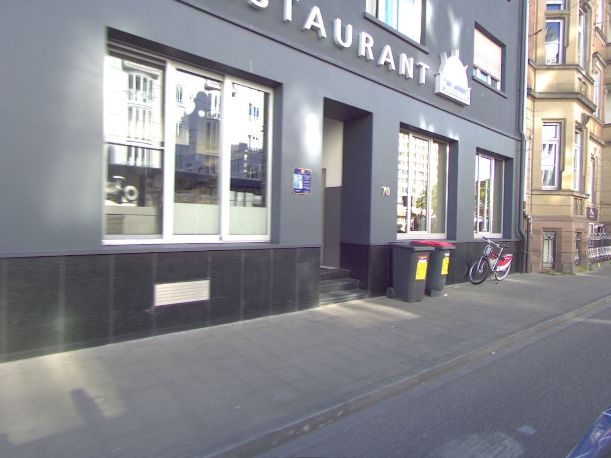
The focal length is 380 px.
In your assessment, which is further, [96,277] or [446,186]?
[446,186]

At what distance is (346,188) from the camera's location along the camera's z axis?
7.59 m

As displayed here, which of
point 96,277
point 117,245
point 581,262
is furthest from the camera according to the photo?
point 581,262

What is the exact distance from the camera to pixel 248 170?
6689mm

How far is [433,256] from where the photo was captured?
24.0 feet

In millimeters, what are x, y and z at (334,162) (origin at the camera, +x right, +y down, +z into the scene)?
(615, -1344, 7978)

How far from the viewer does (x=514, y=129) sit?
36.7ft

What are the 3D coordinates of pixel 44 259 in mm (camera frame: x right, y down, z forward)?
(-2584, 287, 3785)

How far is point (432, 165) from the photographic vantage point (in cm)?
876

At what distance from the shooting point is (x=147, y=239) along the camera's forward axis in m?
4.72

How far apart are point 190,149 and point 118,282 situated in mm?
3792

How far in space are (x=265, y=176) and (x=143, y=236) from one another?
1.97 meters

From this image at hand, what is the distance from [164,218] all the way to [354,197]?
12.3ft

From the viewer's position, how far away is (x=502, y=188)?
1155 centimetres

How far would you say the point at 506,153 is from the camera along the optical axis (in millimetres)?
11038

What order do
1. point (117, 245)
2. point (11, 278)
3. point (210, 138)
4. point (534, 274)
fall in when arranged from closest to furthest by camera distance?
1. point (11, 278)
2. point (117, 245)
3. point (210, 138)
4. point (534, 274)

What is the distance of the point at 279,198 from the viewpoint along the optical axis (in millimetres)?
5752

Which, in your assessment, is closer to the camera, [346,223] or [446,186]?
[346,223]

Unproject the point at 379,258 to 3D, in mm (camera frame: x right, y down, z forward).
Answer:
(1387, 535, 7138)

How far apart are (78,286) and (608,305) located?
9345 mm

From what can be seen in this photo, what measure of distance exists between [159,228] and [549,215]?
1188 centimetres

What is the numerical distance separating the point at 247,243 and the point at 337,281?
2186mm

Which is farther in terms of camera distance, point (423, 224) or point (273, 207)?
point (423, 224)
